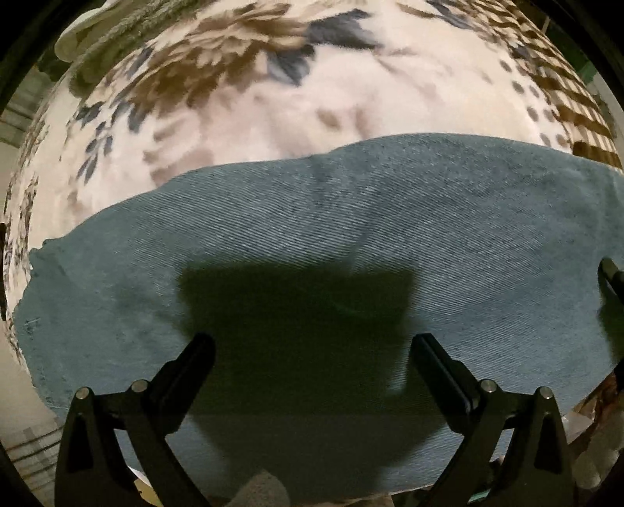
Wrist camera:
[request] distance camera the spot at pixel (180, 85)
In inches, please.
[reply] Around 4.2 inches.
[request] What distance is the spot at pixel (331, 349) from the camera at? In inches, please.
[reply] Around 3.9 inches.
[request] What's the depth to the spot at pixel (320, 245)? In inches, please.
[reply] Around 3.7 inches.
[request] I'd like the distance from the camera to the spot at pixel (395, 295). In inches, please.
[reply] Around 3.7 inches.
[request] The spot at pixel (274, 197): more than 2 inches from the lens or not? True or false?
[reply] True.
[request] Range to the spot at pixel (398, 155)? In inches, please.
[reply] Around 3.4 inches.
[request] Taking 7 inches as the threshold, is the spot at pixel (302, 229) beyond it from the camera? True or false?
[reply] False.
